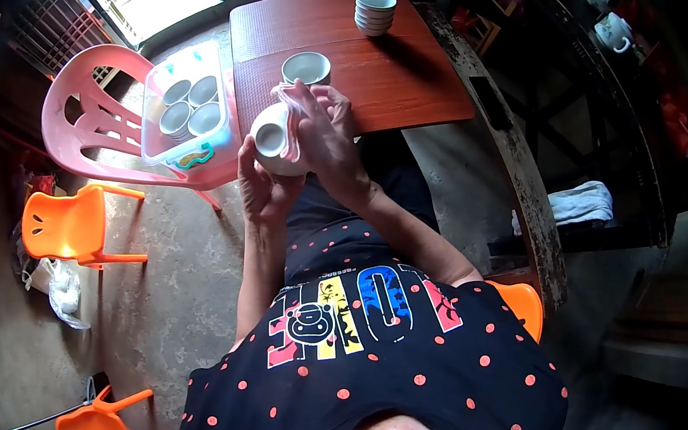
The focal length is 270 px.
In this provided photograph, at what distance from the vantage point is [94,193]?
0.723 meters

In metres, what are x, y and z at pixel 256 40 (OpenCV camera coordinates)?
(-0.229, -0.490, 0.596)

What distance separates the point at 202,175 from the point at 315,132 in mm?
489

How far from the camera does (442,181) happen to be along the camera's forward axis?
1165mm

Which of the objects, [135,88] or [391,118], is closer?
[391,118]

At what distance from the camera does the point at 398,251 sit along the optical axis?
351 mm

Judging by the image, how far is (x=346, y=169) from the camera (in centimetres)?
29.4

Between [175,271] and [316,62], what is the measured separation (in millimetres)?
1036

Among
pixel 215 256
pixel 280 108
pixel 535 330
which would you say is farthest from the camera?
pixel 215 256

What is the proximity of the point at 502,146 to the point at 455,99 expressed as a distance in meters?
0.190

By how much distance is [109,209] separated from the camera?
40.21 inches

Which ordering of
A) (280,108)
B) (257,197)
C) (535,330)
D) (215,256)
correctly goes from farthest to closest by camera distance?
(215,256), (535,330), (257,197), (280,108)

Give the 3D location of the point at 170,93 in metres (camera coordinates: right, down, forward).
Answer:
(-0.490, -0.362, 0.590)

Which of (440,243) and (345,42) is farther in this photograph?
(345,42)

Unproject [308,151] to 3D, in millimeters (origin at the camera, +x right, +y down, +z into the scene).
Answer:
(-38, -69, 284)

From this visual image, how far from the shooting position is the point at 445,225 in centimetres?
113.1

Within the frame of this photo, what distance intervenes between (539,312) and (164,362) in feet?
4.925

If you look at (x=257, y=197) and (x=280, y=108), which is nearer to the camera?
(x=280, y=108)

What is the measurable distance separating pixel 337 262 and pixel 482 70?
0.734m

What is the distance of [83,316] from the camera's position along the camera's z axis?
849mm

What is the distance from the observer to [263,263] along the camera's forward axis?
0.352m

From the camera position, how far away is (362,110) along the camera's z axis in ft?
1.901

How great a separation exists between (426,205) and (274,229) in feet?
1.273
